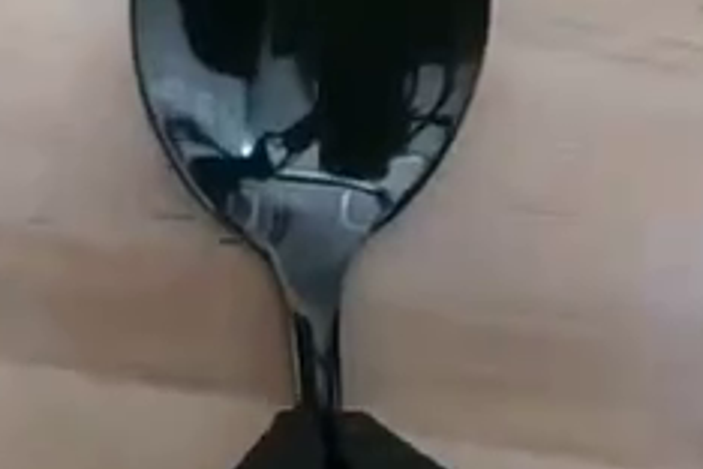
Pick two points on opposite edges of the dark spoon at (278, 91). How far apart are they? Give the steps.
True span ~ 3.7 cm
Opposite edges: (142, 91), (473, 91)
Apparent span = 473 - 142 = 331 px
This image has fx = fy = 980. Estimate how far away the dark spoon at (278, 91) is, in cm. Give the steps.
Depth = focal length * true span / apparent span = 980 * 3.7 / 331 = 11.0 cm
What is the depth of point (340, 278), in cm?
10.8
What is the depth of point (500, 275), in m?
0.117
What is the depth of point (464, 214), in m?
0.116
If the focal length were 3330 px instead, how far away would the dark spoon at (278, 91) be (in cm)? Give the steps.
Depth = focal length * true span / apparent span = 3330 * 3.7 / 331 = 37.2 cm
